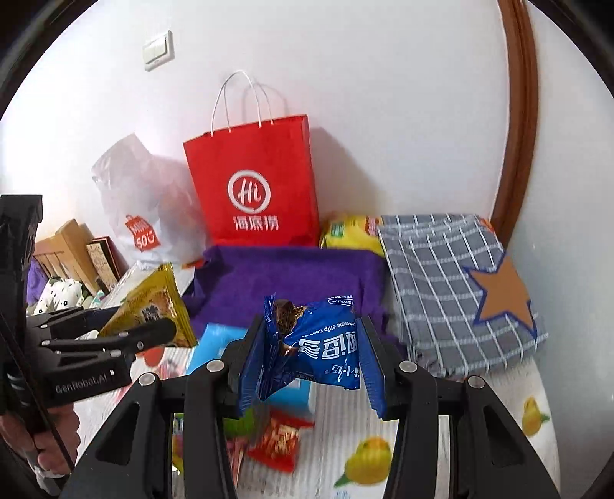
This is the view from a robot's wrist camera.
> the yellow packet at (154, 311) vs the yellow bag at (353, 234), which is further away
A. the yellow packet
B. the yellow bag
B. the yellow bag
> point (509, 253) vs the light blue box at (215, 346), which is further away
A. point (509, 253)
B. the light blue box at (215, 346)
A. point (509, 253)
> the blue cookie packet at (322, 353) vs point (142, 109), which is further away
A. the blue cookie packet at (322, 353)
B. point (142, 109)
B. point (142, 109)
